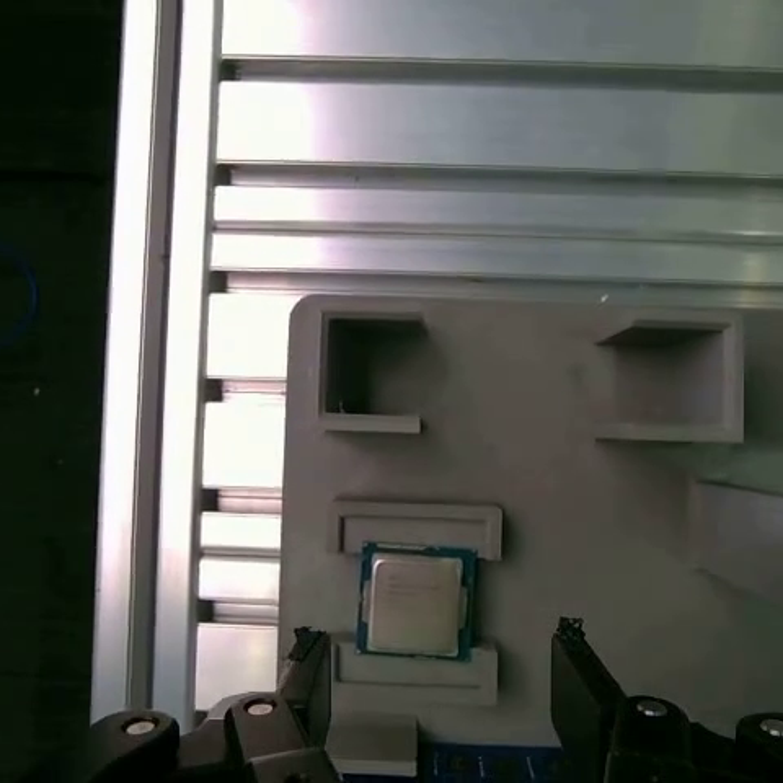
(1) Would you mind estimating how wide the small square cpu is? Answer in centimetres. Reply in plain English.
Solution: About 3.6 centimetres, judging by the image.
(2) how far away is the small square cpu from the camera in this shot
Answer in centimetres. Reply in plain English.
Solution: Maybe 21.0 centimetres.
